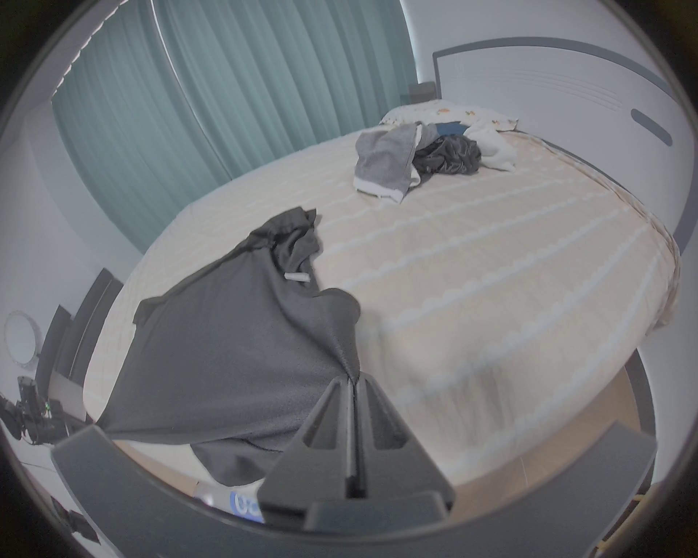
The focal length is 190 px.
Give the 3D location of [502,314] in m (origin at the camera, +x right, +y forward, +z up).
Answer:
(0.166, 0.166, -0.039)

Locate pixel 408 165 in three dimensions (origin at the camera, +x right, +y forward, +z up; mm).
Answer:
(120, 331, 225)

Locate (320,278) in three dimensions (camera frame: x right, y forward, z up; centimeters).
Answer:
(-4.0, 26.5, 0.0)

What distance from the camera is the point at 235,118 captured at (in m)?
1.012

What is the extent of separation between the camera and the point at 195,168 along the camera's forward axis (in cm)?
117.8

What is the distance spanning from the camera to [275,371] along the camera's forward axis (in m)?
0.170

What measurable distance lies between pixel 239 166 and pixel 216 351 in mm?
1670

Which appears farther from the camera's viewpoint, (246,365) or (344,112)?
(344,112)

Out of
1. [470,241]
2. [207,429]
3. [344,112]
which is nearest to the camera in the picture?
[207,429]

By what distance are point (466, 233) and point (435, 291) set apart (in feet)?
0.396

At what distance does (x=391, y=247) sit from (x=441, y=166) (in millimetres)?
291

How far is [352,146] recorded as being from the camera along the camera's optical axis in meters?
0.733

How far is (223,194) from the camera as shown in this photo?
2.812 ft

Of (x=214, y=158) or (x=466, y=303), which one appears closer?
(x=466, y=303)

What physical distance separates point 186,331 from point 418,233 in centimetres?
39.5

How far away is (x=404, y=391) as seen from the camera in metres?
0.152

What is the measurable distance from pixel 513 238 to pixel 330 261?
280 millimetres

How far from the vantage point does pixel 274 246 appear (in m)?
0.317

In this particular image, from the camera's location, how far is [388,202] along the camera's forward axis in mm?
349

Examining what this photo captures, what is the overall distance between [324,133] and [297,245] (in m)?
1.435

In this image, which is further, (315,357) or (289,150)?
(289,150)

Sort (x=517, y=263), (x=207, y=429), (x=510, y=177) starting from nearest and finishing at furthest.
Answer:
(x=207, y=429)
(x=517, y=263)
(x=510, y=177)

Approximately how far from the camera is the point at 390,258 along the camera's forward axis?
25.8cm
